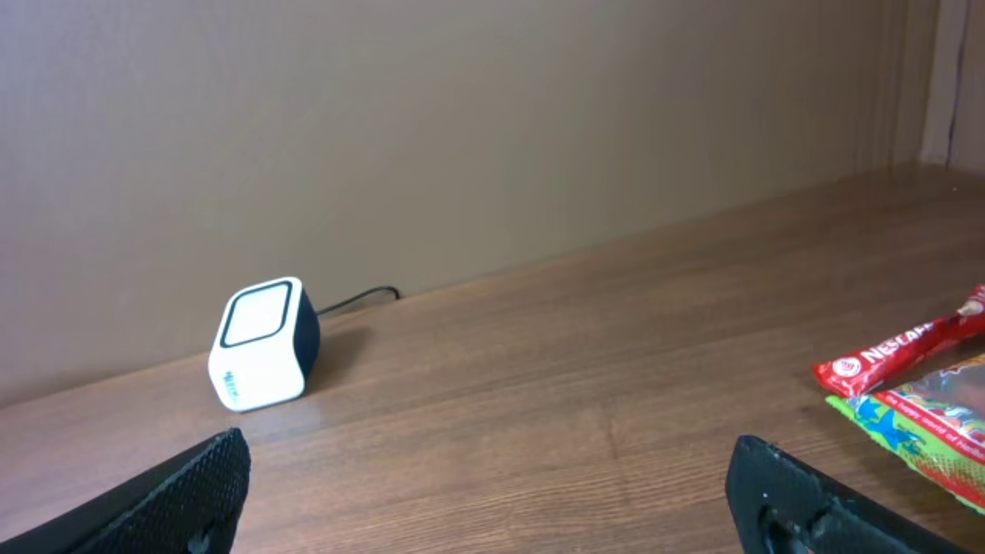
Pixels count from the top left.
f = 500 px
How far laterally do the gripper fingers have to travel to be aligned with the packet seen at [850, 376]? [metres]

right by 0.230 metres

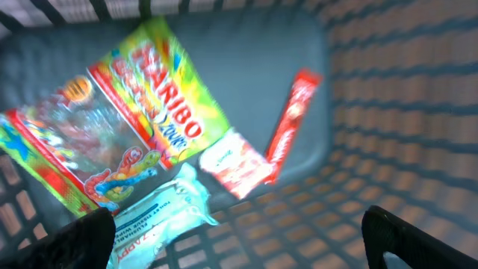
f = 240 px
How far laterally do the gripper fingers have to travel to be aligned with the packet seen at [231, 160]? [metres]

left by 0.010 metres

